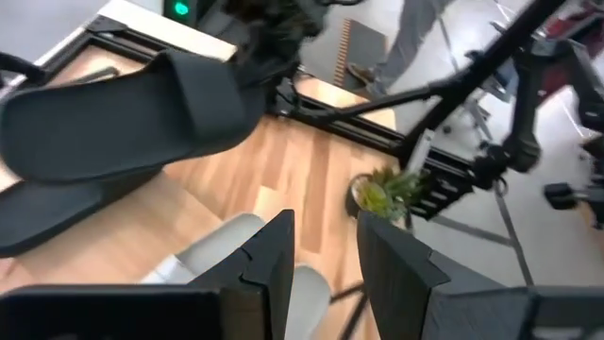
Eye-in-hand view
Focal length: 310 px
depth reading for the small potted plant at (382,192): 562 millimeters
camera range to pixel (71,52): 574 millimeters
spatial distance pixel (71,52) to the small potted plant at (382,192): 643 millimeters
depth gap pixel (158,225) vs pixel (381,274): 337 millimeters
pixel (179,257) range from camera: 385 millimeters
